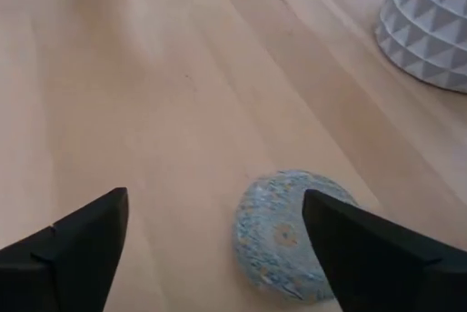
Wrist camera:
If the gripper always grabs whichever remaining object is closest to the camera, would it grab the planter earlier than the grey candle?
no
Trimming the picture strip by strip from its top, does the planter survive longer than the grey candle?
no
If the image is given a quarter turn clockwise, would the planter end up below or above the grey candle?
below
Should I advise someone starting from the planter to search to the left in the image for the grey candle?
yes
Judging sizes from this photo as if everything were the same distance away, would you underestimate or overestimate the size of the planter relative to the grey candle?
underestimate
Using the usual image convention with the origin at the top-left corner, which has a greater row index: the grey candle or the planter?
the grey candle
